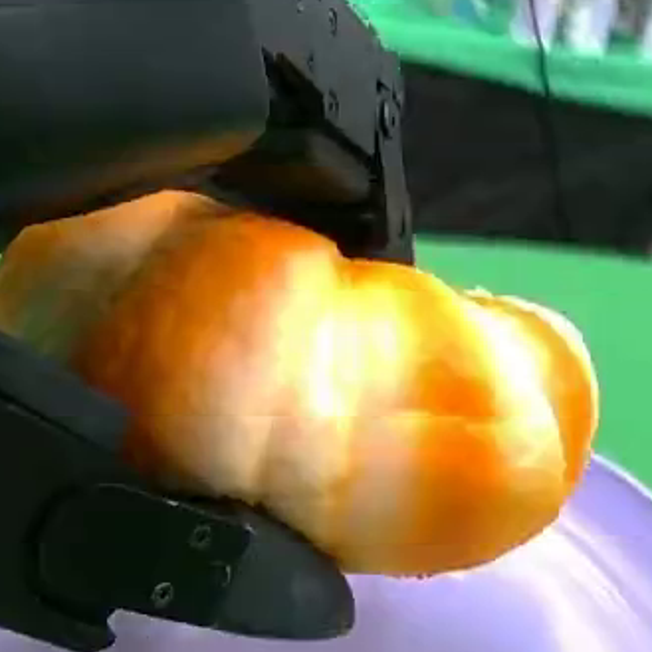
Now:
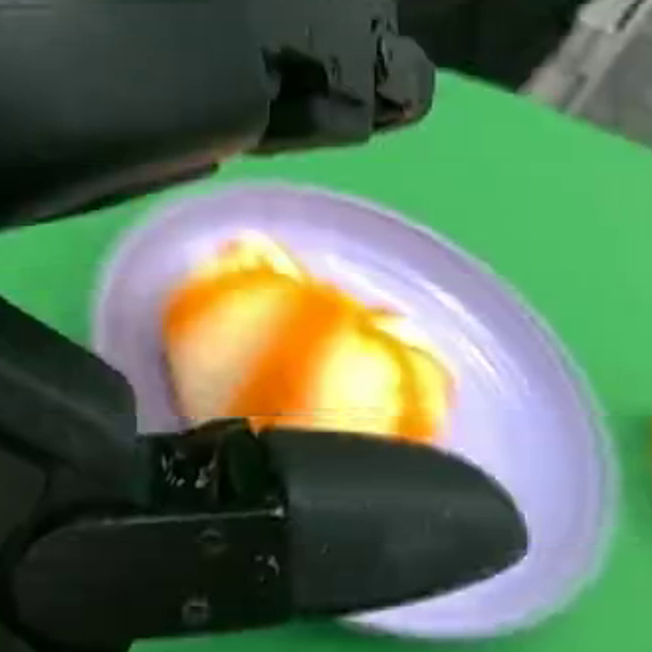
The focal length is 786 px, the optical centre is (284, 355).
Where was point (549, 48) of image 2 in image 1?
out of view
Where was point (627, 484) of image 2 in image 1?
out of view
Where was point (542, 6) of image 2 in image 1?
[634, 194]
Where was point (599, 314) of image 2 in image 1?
out of view
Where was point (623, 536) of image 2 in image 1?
out of view
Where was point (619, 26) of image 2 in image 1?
out of view
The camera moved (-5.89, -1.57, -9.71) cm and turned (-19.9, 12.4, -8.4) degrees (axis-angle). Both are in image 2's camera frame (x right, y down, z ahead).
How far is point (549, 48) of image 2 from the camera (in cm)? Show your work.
Match in image 1: out of view, so can't triangulate
Depth by eye ≈ 99.4 cm
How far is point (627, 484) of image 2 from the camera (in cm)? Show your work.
Match in image 1: out of view, so can't triangulate
Depth by eye ≈ 32.0 cm
